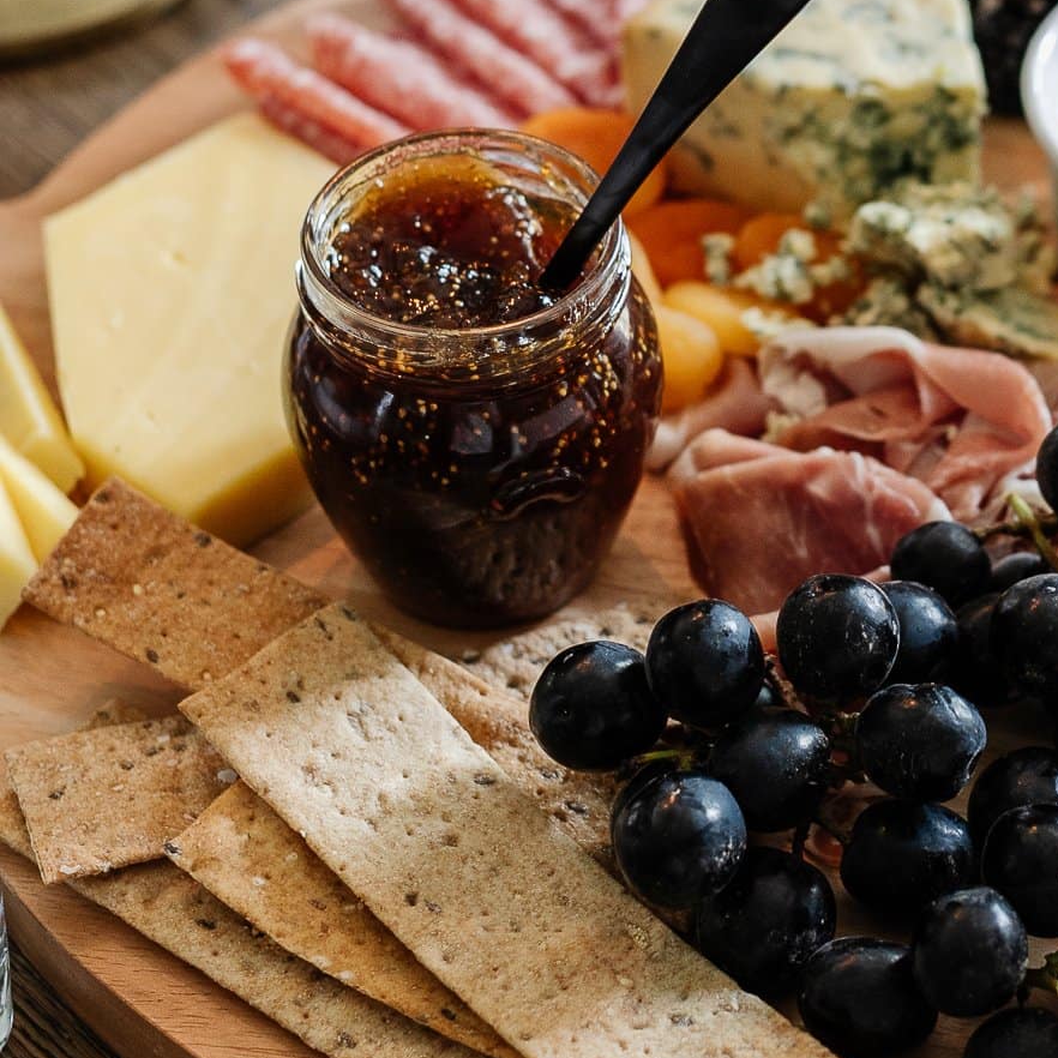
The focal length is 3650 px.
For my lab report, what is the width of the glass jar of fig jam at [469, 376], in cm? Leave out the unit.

6.3

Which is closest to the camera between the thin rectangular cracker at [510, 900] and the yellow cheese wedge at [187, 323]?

thin rectangular cracker

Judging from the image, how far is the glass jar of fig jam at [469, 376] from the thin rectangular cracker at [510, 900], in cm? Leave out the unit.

8.8

